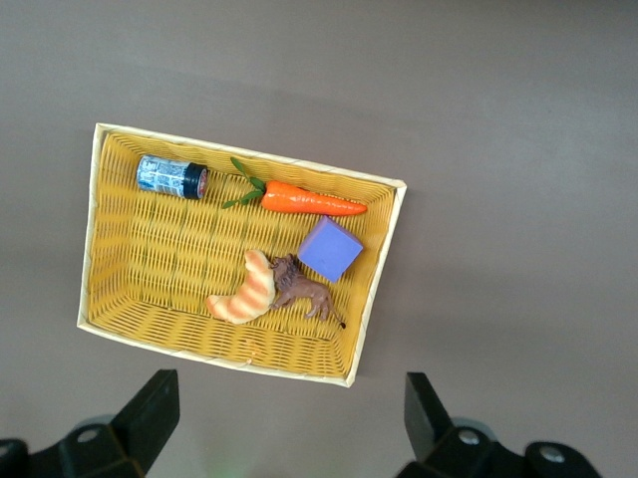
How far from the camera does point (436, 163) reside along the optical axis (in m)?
0.543

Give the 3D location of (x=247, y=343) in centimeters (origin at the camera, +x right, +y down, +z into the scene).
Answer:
(-10.8, 15.0, 56.3)

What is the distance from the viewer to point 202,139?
0.538 meters

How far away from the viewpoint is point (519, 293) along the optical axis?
57.4 cm

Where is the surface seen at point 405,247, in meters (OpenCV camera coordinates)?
(0.122, 0.010, 0.564)

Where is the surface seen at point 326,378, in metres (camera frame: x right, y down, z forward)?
(0.007, 0.190, 0.529)

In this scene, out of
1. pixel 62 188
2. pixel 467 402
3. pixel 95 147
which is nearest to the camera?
pixel 95 147

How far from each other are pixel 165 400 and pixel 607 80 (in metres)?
0.653

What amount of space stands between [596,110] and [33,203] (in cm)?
81.0

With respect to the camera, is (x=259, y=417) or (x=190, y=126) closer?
(x=190, y=126)

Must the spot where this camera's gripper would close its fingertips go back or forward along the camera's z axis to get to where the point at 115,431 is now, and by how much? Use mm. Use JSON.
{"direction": "back", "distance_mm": 53}

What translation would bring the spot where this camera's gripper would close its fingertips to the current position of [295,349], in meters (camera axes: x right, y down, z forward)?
(-0.027, 0.100, 0.402)

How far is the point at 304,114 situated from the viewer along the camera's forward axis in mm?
532

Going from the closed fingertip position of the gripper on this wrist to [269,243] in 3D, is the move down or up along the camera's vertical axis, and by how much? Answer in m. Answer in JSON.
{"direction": "up", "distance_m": 0.055}

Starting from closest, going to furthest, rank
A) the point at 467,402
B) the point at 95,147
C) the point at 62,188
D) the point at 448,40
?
the point at 95,147 → the point at 448,40 → the point at 62,188 → the point at 467,402

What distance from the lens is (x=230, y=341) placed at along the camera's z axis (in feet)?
1.837

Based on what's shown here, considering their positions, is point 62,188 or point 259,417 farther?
point 259,417

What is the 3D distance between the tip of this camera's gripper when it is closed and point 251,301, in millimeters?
390

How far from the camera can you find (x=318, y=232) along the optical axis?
498mm

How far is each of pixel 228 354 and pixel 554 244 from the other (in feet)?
1.633

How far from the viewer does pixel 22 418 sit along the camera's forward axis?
0.613 meters

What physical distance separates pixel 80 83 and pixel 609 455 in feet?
3.221

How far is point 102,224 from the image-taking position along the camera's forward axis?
51.4cm

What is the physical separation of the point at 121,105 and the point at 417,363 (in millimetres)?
574

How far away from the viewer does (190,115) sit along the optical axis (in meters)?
0.532

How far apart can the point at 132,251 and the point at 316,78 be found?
0.364 m
